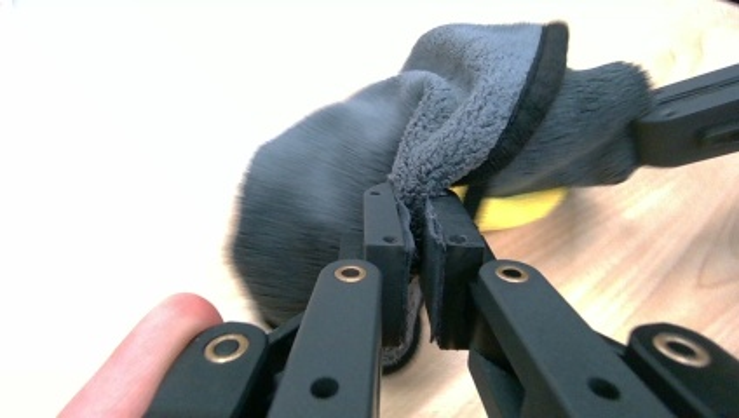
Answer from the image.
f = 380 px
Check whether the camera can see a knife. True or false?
False.
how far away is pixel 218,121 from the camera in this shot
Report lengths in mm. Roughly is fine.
239
